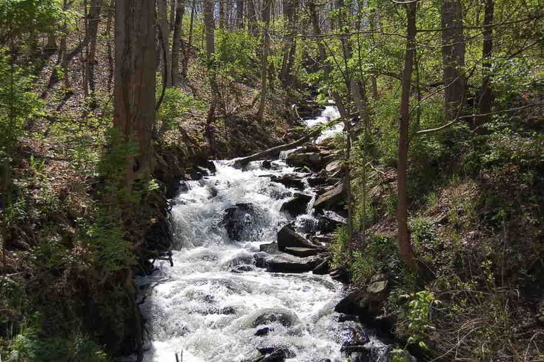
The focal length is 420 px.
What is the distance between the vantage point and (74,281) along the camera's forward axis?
545 cm

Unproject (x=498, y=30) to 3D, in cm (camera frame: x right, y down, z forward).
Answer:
(275, -183, 504)

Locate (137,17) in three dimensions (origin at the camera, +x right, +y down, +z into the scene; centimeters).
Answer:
(-237, -288, 733)

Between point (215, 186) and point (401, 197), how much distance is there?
24.5ft

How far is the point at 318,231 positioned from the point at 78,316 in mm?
6722

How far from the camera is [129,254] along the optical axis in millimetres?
5906

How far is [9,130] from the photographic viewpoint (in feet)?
17.6

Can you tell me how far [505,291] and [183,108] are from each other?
32.5 feet

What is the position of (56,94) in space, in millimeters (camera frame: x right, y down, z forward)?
(-6019, -2416, 11586)

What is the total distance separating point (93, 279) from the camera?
5.60 metres

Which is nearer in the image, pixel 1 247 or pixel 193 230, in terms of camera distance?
pixel 1 247

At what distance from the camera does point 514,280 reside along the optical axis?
5.61 meters

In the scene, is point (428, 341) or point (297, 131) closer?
point (428, 341)

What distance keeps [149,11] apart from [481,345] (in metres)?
7.19

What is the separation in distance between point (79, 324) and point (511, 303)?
5.48m

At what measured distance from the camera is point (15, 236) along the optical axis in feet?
17.5

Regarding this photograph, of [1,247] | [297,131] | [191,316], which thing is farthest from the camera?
[297,131]

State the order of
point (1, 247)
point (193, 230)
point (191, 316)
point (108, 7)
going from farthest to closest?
point (108, 7), point (193, 230), point (191, 316), point (1, 247)

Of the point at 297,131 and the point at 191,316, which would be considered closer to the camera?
the point at 191,316

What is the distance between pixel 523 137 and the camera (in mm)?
6883

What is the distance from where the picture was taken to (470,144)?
788 centimetres

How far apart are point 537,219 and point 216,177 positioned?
9.79 m

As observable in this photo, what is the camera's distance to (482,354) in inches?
157
